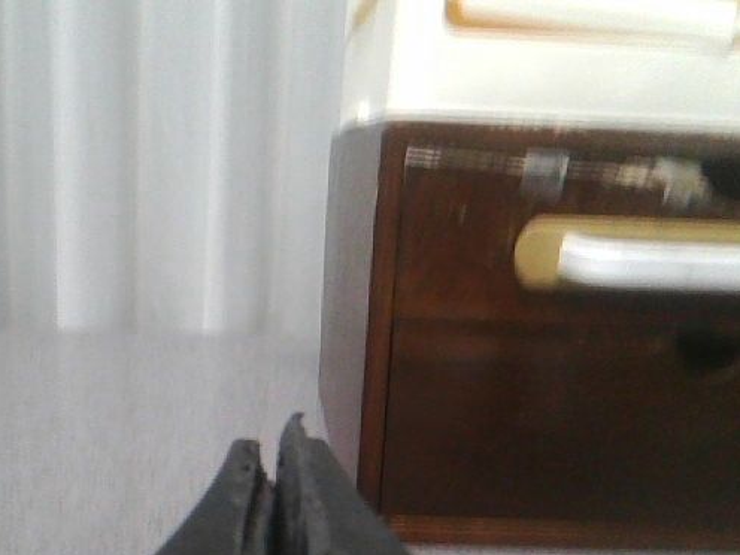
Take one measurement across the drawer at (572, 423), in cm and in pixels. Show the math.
Physical size ≈ 10.5 cm
Endpoints: (568, 522), (577, 323)
Apparent size = √((577 − 568)² + (522 − 323)²) = 199 px
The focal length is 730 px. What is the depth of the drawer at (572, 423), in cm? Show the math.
Depth = focal length × physical size / apparent size = 730 × 10.5 / 199 = 38.5 cm
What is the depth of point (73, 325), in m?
0.80
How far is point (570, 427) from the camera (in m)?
0.37
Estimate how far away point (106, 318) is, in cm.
80.3
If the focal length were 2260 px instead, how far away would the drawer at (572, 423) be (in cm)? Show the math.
Depth = focal length × physical size / apparent size = 2260 × 10.5 / 199 = 119.2 cm
